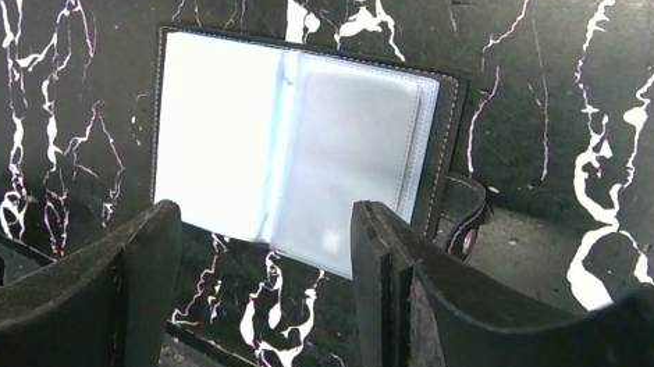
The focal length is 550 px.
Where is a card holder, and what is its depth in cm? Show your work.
Pixel: (280, 132)
Endpoints: (277, 251), (314, 50)
Span in pixels = sqrt((314 - 277)^2 + (251 - 50)^2) = 204 px
Physical span: about 9.8 cm
Depth = focal length * physical span / span in pixels = 550 * 9.8 / 204 = 26.4 cm
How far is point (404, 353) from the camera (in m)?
0.086
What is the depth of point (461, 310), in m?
0.071
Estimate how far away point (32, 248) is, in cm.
37.5
